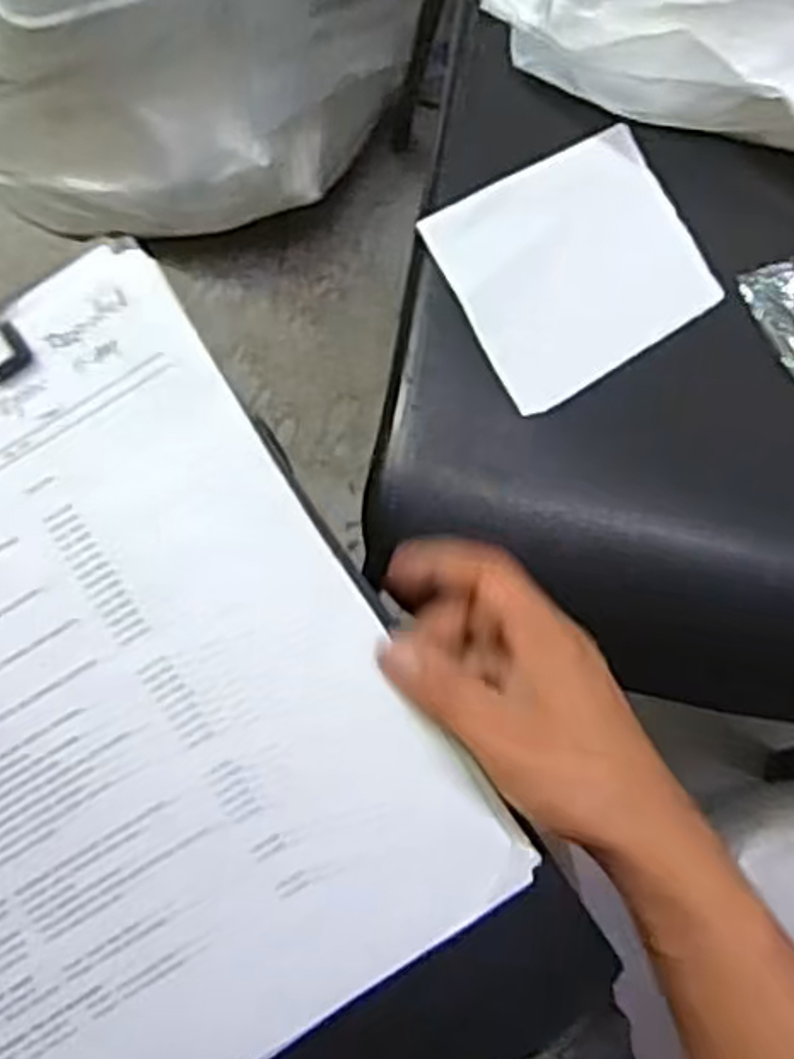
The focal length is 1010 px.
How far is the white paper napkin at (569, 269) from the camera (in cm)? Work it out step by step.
Endpoints: (468, 322), (675, 206)
Physical size ≈ 12.7 cm
Size in the image = √((675 − 468)² + (322 − 206)²) = 237 px
Distance from the camera = focal length × physical size / size in the image = 1010 × 12.7 / 237 = 54.1 cm
